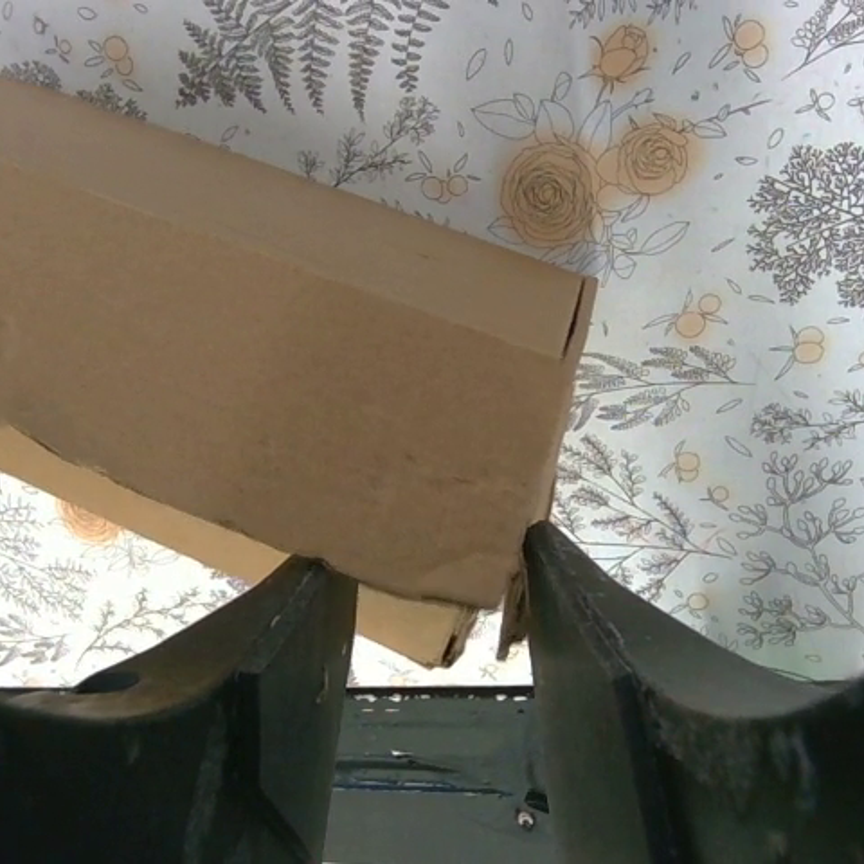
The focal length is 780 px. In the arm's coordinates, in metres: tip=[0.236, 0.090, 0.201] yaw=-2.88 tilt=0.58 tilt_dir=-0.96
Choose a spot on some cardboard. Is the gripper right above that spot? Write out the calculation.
Cardboard: at (215, 346)
Spot straight below the gripper: (438, 536)
Gap right in the image ≈ -0.047 m
Gap up in the image ≈ 0.033 m
Image right, in the arm's axes = (cos(yaw), sin(yaw)) = (cos(-2.88), sin(-2.88)) = (-0.966, -0.259)
Image up, in the arm's axes = (-sin(yaw), cos(yaw)) = (0.259, -0.966)
Move = gap right × image right + gap up × image up = -0.047 × (-0.966, -0.259) + 0.033 × (0.259, -0.966) = (0.054, -0.020) m
New position = tip + move = (0.236, 0.090) + (0.054, -0.020) = (0.290, 0.070) m
Distance to move = √(0.054² + (-0.020)²) = 0.058 m
Lined up (within 0.02 m)? 0.058 ≥ 0.02, so no
